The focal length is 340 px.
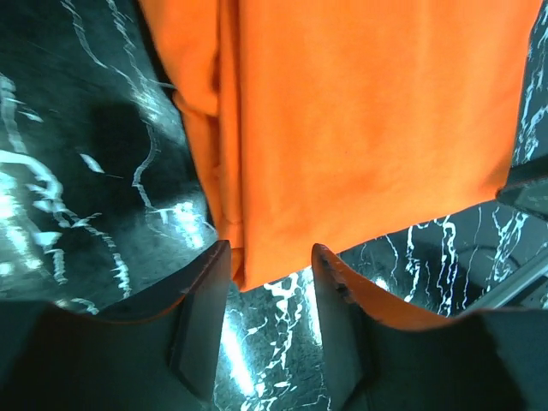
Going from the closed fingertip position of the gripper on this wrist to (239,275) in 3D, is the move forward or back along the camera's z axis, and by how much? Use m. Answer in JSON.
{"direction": "forward", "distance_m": 0.039}

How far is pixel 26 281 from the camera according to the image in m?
0.150

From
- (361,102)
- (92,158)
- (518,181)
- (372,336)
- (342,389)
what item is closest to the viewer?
(372,336)

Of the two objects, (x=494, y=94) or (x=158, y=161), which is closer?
(x=158, y=161)

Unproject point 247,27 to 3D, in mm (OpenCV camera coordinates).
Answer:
(-12, -74, 137)

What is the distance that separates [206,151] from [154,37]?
0.054 metres

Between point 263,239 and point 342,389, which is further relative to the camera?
point 263,239

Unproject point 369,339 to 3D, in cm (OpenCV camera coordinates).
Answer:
(1.8, 2.5, 6.4)

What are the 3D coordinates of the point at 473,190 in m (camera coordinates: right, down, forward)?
(0.148, -0.014, 0.247)

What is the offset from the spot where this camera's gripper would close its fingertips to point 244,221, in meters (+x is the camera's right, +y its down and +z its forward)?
(-0.014, -0.013, 0.019)

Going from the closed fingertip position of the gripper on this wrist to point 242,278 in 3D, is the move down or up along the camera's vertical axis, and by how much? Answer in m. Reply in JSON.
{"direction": "down", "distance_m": 0.020}

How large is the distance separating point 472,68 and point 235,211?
6.61 inches

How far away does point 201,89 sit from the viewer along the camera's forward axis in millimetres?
145

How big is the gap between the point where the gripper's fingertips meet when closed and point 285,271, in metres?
0.049

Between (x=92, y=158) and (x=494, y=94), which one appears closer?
(x=92, y=158)

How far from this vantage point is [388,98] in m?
0.179

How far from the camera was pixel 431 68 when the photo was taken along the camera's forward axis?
0.190m

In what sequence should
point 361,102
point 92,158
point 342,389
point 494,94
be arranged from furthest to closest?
1. point 494,94
2. point 361,102
3. point 92,158
4. point 342,389

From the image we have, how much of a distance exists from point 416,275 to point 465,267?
3.39 inches

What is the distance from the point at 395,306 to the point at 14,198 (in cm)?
15.2

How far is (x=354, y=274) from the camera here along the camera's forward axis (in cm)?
10.7

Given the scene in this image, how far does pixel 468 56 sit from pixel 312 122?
115 millimetres

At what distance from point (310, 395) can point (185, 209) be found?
218mm

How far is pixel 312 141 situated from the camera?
0.536 feet

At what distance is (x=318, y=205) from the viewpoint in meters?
0.178

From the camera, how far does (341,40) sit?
15.9 centimetres

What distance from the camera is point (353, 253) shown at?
10.16 inches
